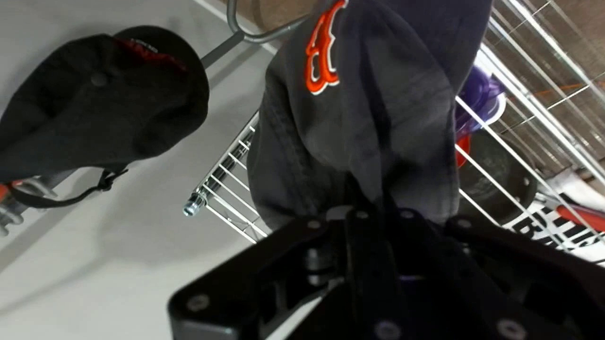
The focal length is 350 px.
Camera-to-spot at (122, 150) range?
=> I'd estimate 33.7 centimetres.
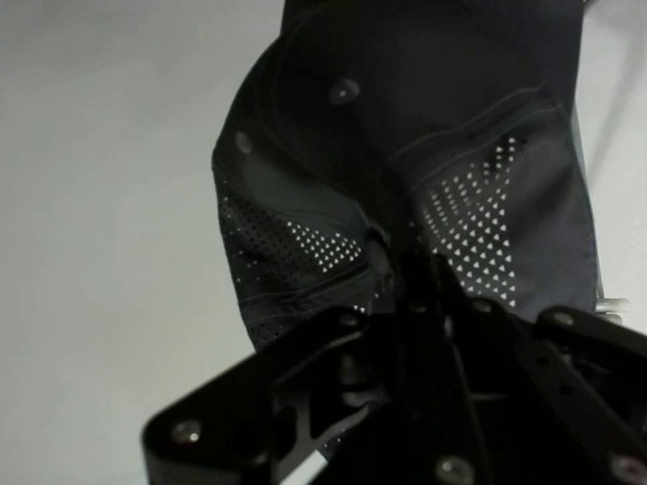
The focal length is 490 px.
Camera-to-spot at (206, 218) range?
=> I'd estimate 76.9 centimetres.
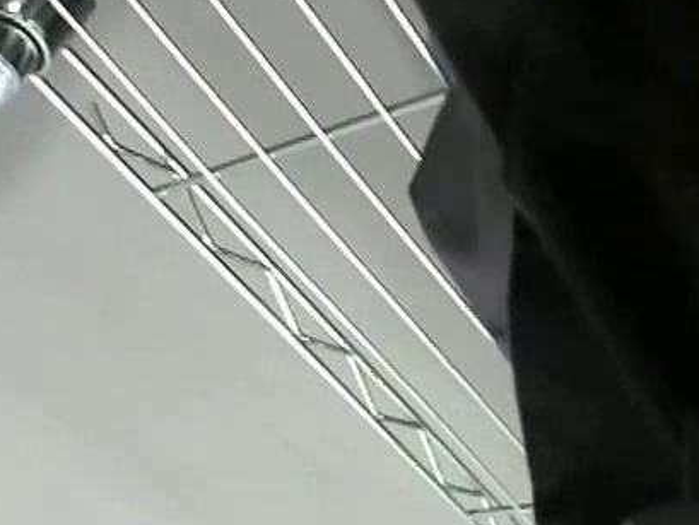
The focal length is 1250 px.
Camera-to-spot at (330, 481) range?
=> I'd estimate 92.6 centimetres.
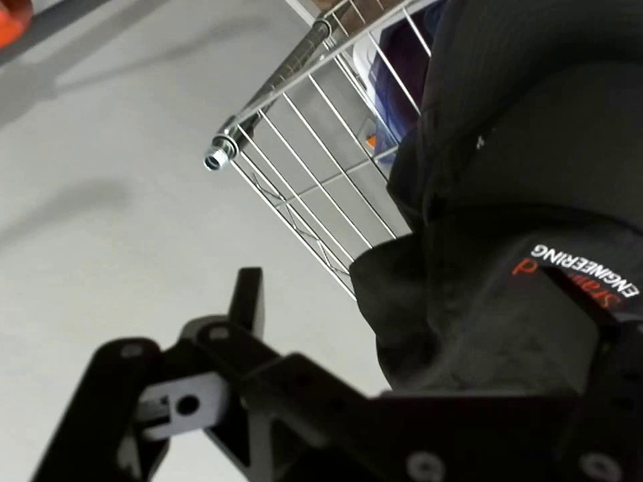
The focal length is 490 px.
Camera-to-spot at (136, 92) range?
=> I'd estimate 82.8 centimetres.
